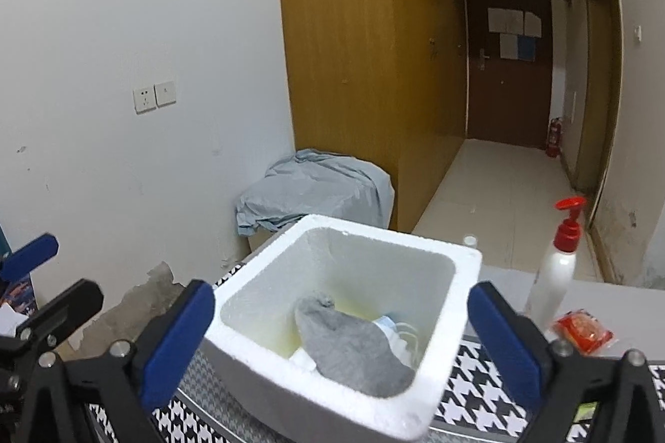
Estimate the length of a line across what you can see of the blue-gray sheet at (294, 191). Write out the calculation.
Physical span ≈ 70.9 cm
Opposite edges: (239, 195), (392, 186)
Span in the image = sqrt((392 - 239)^2 + (195 - 186)^2) = 153 px
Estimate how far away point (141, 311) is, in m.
0.963
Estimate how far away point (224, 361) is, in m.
0.181
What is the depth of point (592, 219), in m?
1.595
